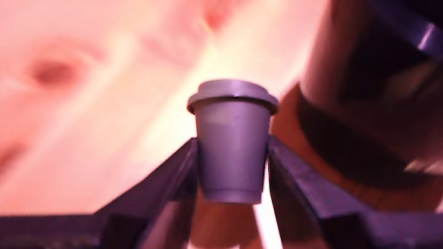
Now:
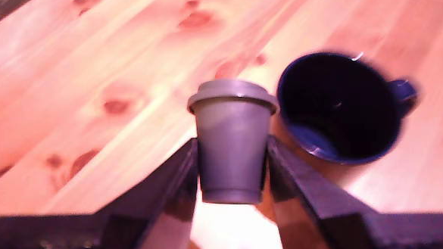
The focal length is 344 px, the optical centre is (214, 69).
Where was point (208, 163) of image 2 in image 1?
moved
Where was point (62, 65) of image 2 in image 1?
out of view
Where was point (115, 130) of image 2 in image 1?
[52, 112]
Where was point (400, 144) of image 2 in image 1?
out of view
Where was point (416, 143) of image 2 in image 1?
out of view
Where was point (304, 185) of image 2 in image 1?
on the gripper
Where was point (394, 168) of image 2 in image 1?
out of view
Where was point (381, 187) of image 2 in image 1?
out of view
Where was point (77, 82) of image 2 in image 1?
out of view
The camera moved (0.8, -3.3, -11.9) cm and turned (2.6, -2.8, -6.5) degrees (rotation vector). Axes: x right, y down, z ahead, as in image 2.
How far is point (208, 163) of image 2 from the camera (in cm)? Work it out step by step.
Same point in image 1: it moved, so can't triangulate
Estimated depth ≈ 12.0 cm
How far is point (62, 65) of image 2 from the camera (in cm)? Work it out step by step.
Same point in image 1: out of view, so can't triangulate
Estimated depth ≈ 34.6 cm
